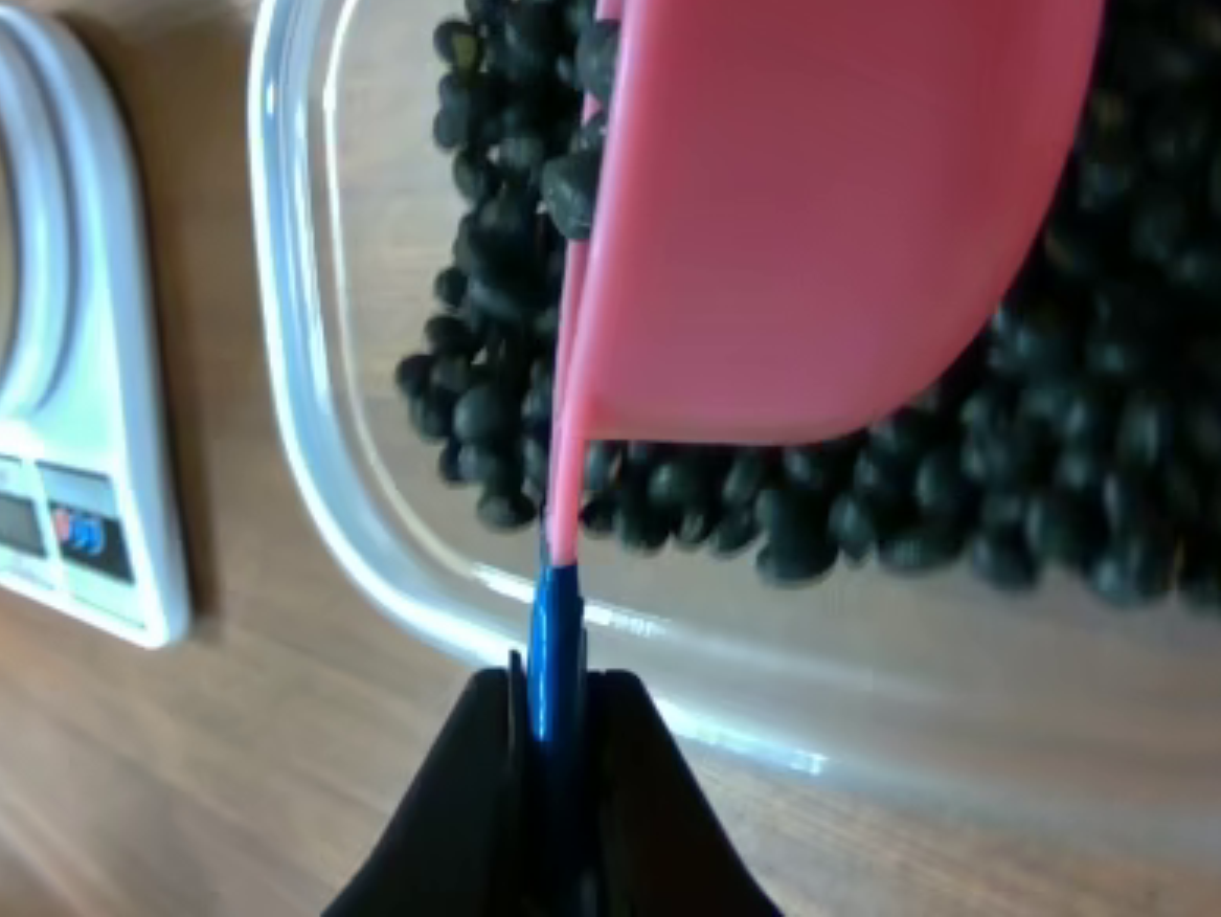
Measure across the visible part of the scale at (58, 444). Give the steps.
Real size ~ 21.6 cm
Edges: (9, 8), (82, 619)
Size in pixels = sqrt((82 - 9)**2 + (619 - 8)**2) = 615 px
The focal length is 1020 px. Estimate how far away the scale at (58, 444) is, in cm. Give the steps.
Distance = focal length * real size / size in pixels = 1020 * 21.6 / 615 = 35.8 cm
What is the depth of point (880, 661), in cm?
14.8
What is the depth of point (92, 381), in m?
0.327
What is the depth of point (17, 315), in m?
0.318
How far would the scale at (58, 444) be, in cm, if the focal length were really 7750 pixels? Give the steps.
Distance = focal length * real size / size in pixels = 7750 * 21.6 / 615 = 272.2 cm
